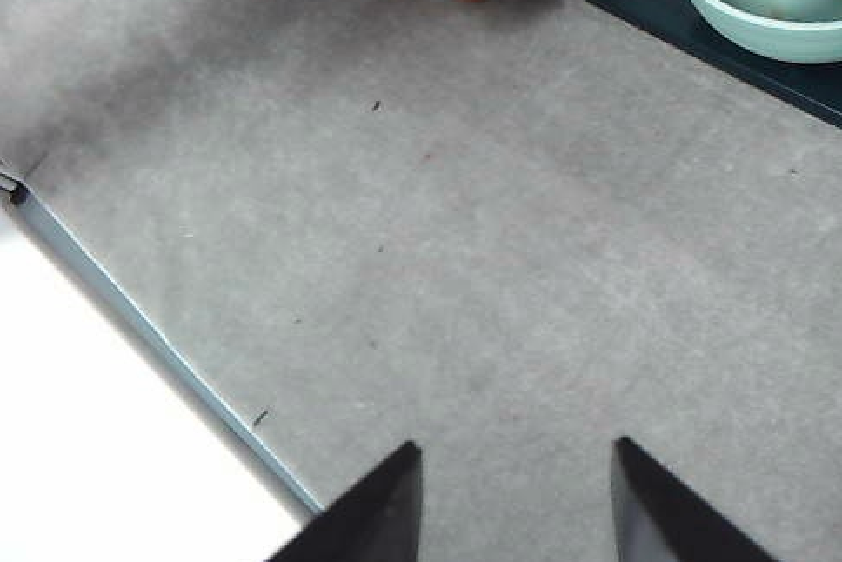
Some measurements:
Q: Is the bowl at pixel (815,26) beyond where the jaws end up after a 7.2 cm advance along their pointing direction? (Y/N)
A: Y
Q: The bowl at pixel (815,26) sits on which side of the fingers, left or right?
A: right
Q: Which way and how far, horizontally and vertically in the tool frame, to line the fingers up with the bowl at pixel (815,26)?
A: right 10.1 cm, up 5.5 cm
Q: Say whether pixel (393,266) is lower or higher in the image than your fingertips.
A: higher
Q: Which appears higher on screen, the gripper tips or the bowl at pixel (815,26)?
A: the bowl at pixel (815,26)
